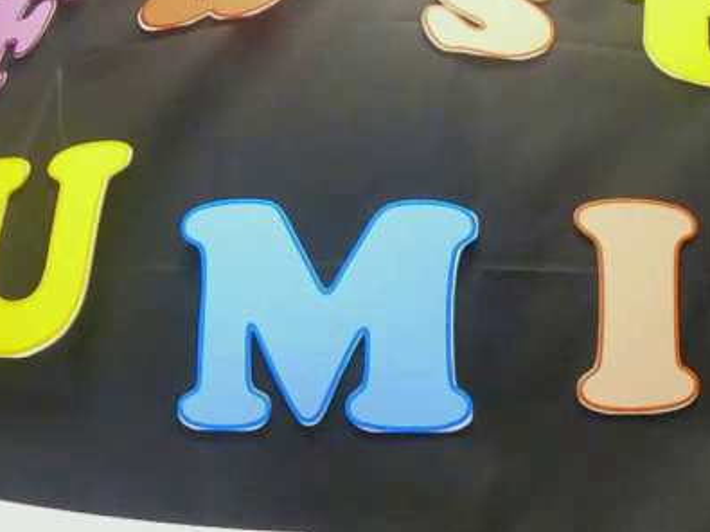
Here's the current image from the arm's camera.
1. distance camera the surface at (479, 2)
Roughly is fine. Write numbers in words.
Twenty-nine inches
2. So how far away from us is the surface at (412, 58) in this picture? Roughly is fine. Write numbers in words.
Twenty-eight inches
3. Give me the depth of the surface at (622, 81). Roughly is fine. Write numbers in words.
Twenty-seven inches
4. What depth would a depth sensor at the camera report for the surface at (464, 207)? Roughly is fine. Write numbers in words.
Twenty-six inches
